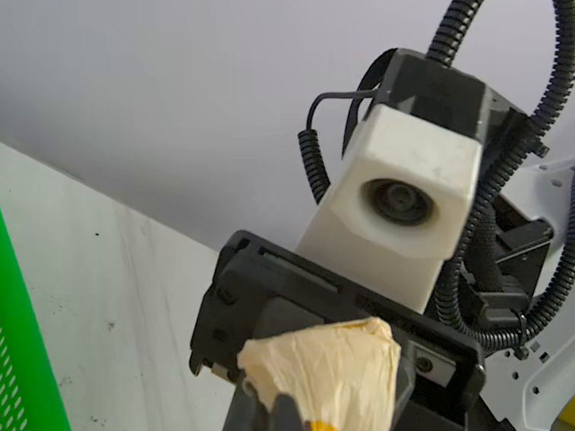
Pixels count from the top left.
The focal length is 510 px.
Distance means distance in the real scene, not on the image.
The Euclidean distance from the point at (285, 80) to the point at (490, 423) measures 0.427 m.
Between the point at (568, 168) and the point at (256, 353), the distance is 0.290 m.
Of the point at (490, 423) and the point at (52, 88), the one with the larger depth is the point at (52, 88).
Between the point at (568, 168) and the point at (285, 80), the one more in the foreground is the point at (568, 168).
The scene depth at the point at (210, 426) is 0.508 m.
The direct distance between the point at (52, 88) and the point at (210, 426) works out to 0.454 m.
